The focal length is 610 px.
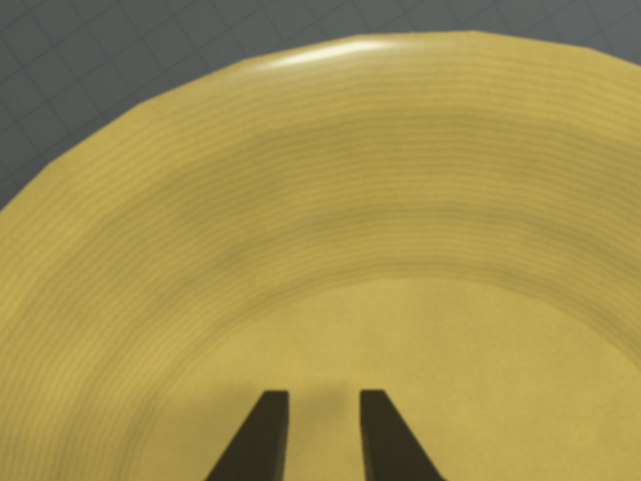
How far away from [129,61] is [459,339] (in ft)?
0.326

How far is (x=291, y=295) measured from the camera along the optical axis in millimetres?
144

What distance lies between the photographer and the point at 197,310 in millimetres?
143

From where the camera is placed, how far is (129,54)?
5.38 inches

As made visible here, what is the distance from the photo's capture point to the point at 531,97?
119 millimetres

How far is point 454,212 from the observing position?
0.133 m

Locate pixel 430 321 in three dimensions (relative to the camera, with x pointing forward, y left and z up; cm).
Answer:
(14.5, -2.6, -1.9)

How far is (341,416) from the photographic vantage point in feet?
0.499

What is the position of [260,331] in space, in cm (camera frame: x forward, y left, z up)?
(14.7, 1.4, -2.2)

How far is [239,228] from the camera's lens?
5.27 inches

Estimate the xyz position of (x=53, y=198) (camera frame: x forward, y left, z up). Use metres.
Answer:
(0.125, 0.054, 0.009)

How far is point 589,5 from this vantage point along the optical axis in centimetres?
13.0

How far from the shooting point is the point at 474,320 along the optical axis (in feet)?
0.475
